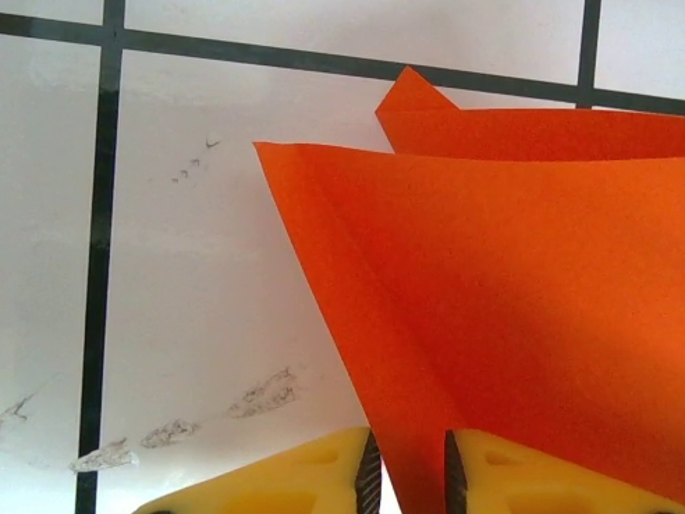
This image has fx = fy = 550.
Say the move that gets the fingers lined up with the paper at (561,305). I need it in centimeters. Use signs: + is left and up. -3.1, +1.2
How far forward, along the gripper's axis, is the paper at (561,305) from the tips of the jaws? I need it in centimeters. 2.8
